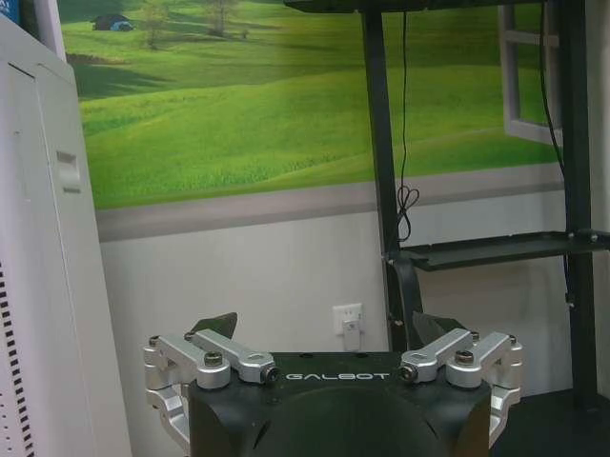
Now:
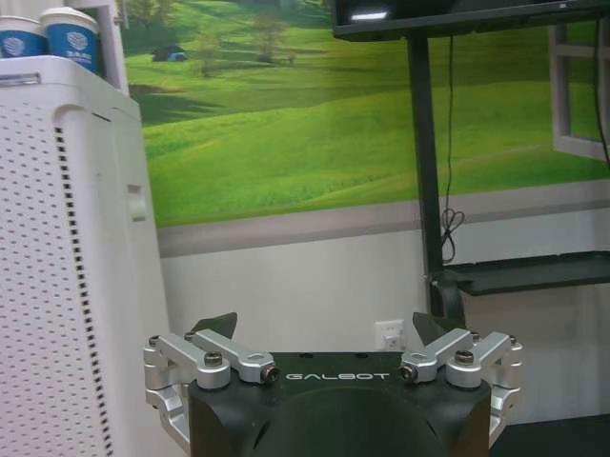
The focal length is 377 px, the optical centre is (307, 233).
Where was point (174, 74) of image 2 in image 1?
[118, 45]
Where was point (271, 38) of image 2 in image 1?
[223, 11]
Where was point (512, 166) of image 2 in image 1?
[466, 148]
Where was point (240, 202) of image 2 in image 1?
[191, 182]
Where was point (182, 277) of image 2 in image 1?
[128, 262]
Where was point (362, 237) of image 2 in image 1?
[319, 219]
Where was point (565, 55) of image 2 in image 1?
[514, 41]
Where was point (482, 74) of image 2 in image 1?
[436, 57]
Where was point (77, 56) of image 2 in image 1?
out of view
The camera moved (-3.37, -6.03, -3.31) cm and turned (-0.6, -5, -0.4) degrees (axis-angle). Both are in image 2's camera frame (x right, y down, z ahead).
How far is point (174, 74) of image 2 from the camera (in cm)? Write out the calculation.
Match in image 1: (118, 45)
Lens distortion: small
Without the rotation = (118, 45) rotated by (0.6, 5, 0.4) degrees = (158, 46)
Disparity in y = 46 - 74 = -28 px
Pixels from centre = 46 - 233 = -187 px
Depth = (focal length · move down - pixels from centre · move ahead) / disparity = (377 · (-6.03) - (-187) · (-3.31)) / (-28) = (-2273.31 - 618.97) / (-28) = -2892.28 / (-28) = 103.3 cm
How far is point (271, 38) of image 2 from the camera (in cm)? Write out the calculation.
Match in image 1: (223, 11)
Lens distortion: small
Without the rotation = (223, 11) rotated by (0.6, 5, 0.4) degrees = (258, 9)
Disparity in y = 9 - 38 = -29 px
Pixels from centre = 9 - 233 = -224 px
Depth = (focal length · move down - pixels from centre · move ahead) / disparity = (377 · (-6.03) - (-224) · (-3.31)) / (-29) = (-2273.31 - 741.44) / (-29) = -3014.75 / (-29) = 104.0 cm
